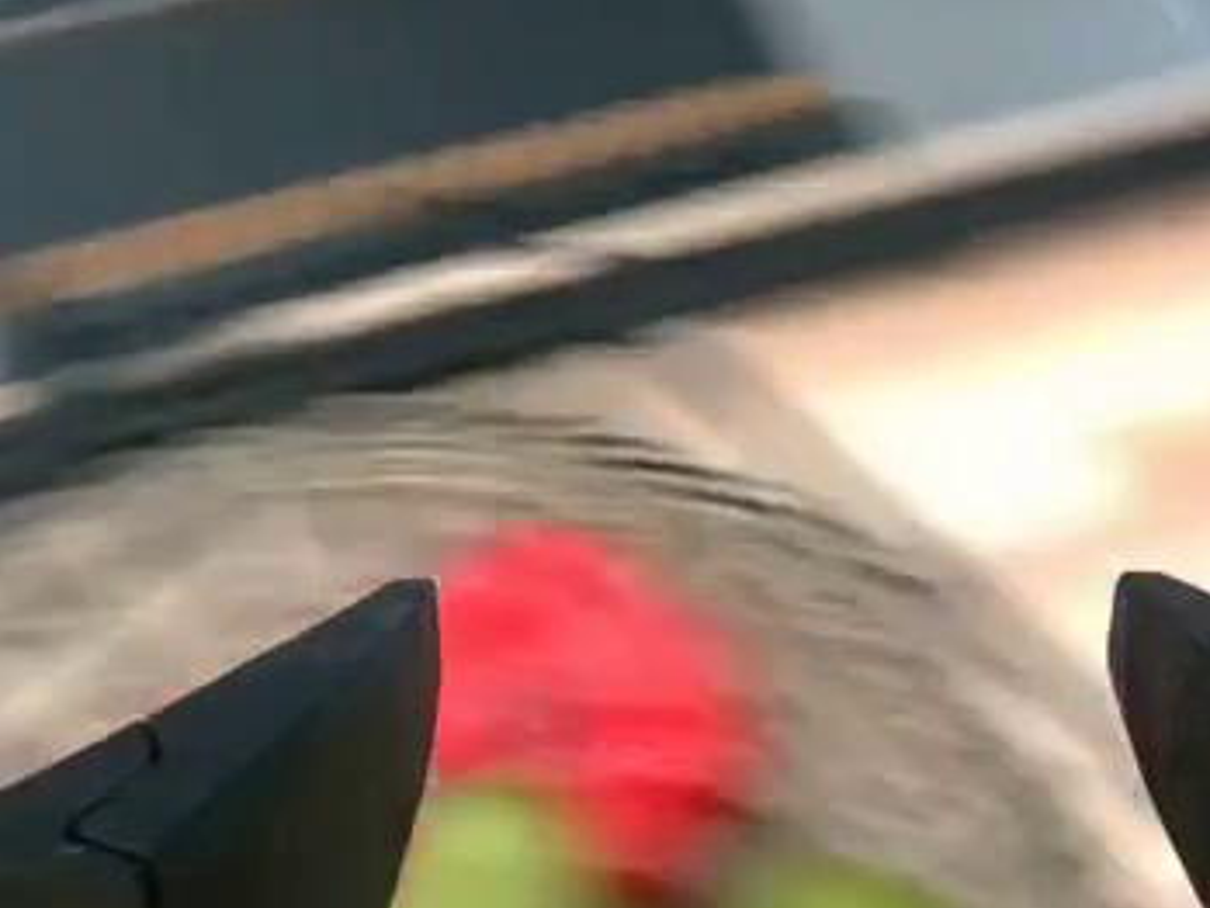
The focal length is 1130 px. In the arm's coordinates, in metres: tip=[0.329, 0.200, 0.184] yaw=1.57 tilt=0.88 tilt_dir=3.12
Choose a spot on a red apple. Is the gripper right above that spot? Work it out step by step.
Red apple: pixel (577, 681)
Where the gripper would land: (704, 902)
Gap right in the image ≈ -0.027 m
Gap up in the image ≈ 0.032 m
Image right, in the arm's axes = (cos(yaw), sin(yaw)) = (cos(1.57), sin(1.57)) = (0.001, 1.000)
Image up, in the arm's axes = (-sin(yaw), cos(yaw)) = (-1.000, 0.001)
Move = gap right · image right + gap up · image up = -0.027 · (0.001, 1.000) + 0.032 · (-1.000, 0.001) = (-0.032, -0.027) m
Goal = tip + move = (0.329, 0.200) + (-0.032, -0.027) = (0.297, 0.173) m
Distance to move = √((-0.032)² + (-0.027)²) = 0.042 m
Lined up (within 0.02 m)? 0.042 ≥ 0.02, so no
